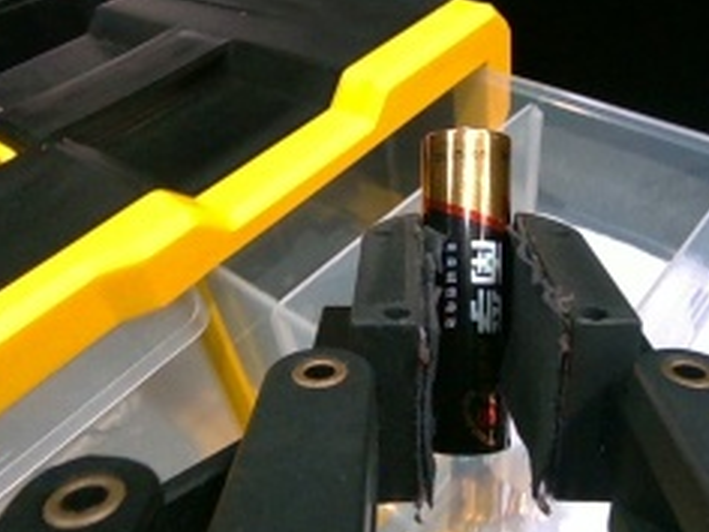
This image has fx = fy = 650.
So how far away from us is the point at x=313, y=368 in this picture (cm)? Approximately 7.5 centimeters.
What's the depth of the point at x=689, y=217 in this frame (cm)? Looks like 19.1 centimeters.
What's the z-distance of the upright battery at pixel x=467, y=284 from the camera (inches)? The upright battery at pixel x=467, y=284 sits about 3.8 inches away.
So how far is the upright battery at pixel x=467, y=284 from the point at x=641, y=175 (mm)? Roughly 128 millimeters in a straight line.
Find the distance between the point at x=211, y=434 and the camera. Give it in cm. Somewhere near 19.9 centimeters.
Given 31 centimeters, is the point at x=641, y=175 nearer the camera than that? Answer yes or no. Yes.
